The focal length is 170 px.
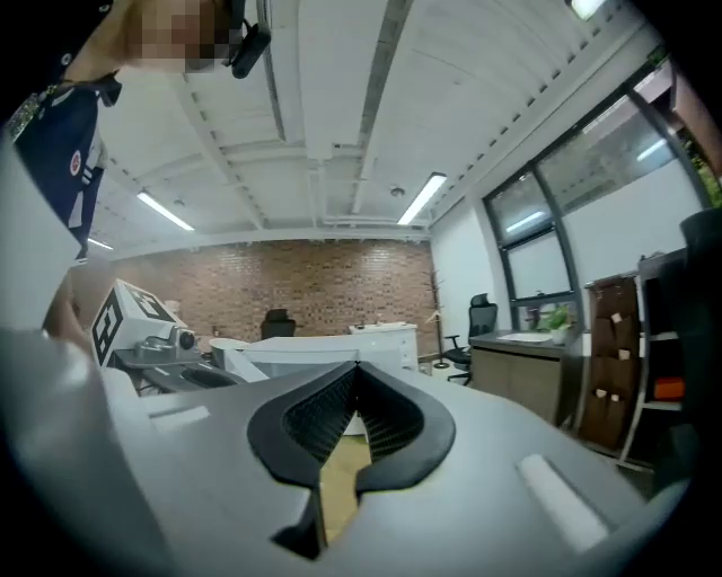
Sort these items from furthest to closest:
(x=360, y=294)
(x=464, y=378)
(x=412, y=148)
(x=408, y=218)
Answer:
(x=360, y=294)
(x=408, y=218)
(x=464, y=378)
(x=412, y=148)

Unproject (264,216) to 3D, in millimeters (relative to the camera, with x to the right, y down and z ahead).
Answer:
(-1814, -1213, 2851)

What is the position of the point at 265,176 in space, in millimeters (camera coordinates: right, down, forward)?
(-1288, -1421, 1915)

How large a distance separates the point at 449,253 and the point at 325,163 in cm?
243.5

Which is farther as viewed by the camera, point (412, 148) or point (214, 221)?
point (214, 221)

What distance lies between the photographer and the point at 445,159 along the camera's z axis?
1.810 meters

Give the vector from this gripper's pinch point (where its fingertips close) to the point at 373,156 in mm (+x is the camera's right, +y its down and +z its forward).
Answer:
(152, -1454, 1545)

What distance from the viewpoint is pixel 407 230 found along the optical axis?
3369mm

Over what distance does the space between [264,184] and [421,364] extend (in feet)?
12.490

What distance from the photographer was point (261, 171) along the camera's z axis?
1822mm

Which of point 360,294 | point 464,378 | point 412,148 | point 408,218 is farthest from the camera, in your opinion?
point 360,294

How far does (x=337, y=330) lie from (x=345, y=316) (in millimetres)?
290

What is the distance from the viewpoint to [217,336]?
250.4cm

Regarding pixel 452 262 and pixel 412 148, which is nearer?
pixel 412 148

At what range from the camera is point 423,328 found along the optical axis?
306.2 cm

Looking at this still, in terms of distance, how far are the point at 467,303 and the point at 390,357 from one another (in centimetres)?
263.7

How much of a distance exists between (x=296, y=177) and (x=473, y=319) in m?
3.081

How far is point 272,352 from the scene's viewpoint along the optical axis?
15.27 inches

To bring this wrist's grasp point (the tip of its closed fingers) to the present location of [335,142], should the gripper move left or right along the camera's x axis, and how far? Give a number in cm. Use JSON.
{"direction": "left", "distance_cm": 22.9}

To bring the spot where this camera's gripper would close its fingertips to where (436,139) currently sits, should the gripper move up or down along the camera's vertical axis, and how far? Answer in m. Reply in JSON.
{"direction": "up", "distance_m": 1.679}

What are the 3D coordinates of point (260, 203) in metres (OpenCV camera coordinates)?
(-1.673, -1.294, 2.444)

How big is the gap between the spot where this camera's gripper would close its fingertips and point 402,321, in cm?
311.4

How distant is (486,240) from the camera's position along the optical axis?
6.710 ft

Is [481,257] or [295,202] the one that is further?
[295,202]

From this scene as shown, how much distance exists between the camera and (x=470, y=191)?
2.102 m

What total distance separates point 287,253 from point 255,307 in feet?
3.756

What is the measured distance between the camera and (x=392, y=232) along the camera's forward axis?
3290 millimetres
